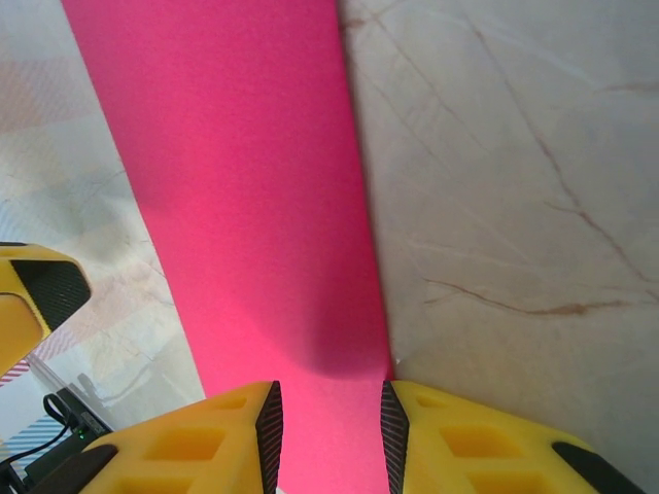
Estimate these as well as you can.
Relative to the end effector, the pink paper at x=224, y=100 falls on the left.
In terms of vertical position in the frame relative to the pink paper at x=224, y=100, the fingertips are further down.
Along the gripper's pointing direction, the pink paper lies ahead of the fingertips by 2.4 centimeters.
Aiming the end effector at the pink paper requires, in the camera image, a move up.
